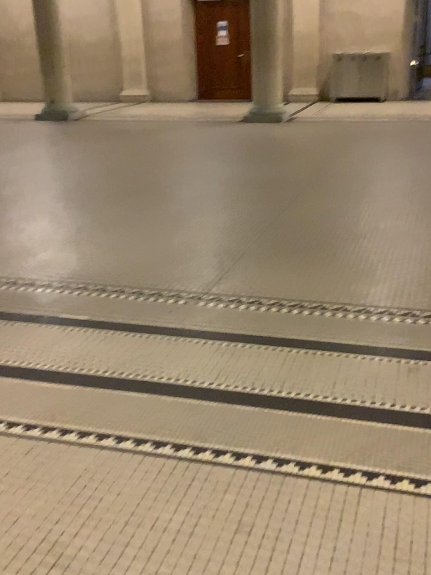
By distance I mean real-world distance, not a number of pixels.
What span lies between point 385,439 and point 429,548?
584 mm

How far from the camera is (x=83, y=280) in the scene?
4379 mm

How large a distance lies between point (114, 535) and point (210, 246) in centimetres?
297

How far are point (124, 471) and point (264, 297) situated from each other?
72.1 inches

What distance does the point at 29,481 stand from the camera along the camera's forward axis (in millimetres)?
2428

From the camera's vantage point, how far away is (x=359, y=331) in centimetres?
351

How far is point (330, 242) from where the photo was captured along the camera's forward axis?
4.86 m

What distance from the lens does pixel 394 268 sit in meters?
4.37

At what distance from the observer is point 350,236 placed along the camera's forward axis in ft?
16.3

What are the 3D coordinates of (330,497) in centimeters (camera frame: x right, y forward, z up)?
(38, 223, -69)

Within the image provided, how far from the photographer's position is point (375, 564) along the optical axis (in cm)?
197

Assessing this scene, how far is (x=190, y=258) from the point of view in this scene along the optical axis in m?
4.69

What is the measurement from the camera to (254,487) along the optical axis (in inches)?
91.0

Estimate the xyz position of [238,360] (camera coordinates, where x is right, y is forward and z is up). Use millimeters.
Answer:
(113, 3252, -350)

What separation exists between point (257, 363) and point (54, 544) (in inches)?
54.0

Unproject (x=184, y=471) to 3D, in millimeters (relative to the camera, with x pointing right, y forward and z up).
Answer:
(-108, 2405, -652)
